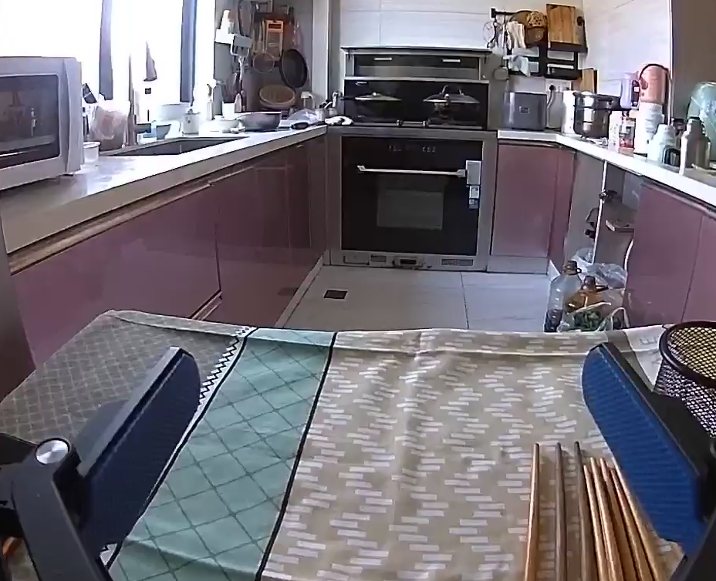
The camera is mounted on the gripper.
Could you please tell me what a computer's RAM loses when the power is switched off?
The data stored in it
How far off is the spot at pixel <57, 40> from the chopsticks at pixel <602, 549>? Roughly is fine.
1.9 meters
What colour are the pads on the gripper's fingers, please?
Dark blue
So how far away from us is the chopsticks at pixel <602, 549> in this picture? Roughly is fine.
0.2 meters
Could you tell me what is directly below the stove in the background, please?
A built-in oven
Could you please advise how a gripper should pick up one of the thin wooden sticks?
Close the jaws gently across the middle of a single stick, keeping clear of its neighbours.
